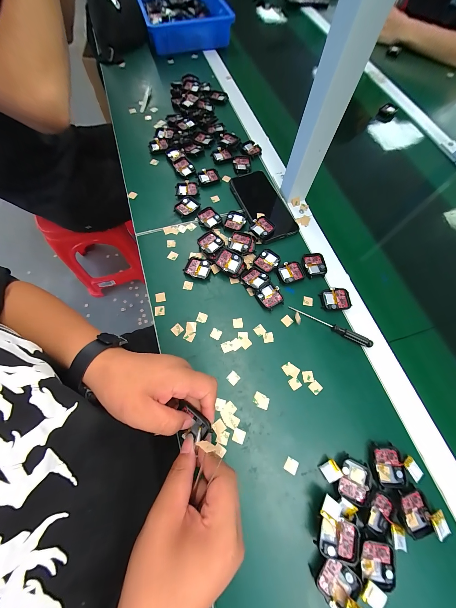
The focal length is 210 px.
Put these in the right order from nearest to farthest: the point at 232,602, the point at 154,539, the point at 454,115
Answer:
1. the point at 154,539
2. the point at 232,602
3. the point at 454,115

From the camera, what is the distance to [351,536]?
0.239 metres

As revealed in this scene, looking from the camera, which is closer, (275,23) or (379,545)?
(379,545)

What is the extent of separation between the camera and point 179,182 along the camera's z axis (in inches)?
17.27

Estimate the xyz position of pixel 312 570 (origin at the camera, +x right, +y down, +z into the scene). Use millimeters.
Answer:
(94, 297, 239)

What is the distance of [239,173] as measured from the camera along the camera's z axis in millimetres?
452

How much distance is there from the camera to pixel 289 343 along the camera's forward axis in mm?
333

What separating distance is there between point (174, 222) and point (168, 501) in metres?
0.398

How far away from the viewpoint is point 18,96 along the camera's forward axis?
11.29 inches

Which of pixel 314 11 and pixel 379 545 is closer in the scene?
pixel 379 545

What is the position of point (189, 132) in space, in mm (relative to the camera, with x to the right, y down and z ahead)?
(-85, -374, 468)

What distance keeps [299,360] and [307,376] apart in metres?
0.025

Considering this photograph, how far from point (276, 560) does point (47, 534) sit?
24.3cm

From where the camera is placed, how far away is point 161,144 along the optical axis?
1.557ft

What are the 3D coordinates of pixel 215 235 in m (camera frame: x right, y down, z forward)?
(-0.023, -0.123, 0.384)

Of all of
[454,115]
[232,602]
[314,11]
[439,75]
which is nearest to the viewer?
[232,602]

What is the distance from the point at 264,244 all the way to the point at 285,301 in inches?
4.59

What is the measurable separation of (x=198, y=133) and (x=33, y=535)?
643 millimetres

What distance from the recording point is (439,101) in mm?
742

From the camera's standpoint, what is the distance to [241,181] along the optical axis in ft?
1.471

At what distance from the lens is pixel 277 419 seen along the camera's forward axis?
0.295 m

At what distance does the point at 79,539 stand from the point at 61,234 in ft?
2.835

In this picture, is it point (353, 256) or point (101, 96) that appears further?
point (101, 96)
